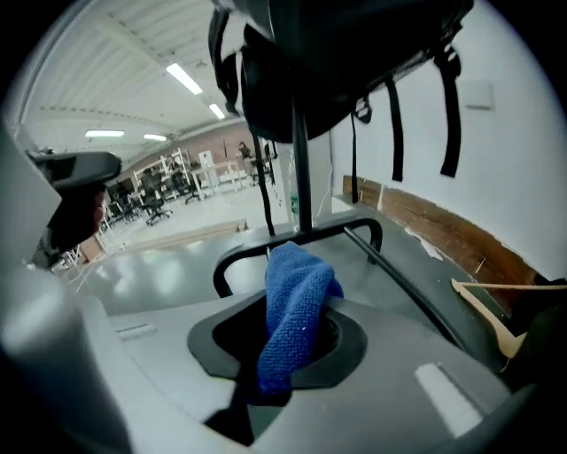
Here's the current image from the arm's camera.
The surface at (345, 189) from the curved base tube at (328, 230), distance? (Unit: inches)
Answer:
31.2 in
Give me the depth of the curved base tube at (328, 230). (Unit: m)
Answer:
0.262 m
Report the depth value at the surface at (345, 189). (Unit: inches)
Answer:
35.8 in
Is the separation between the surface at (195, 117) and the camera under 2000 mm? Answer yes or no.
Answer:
no
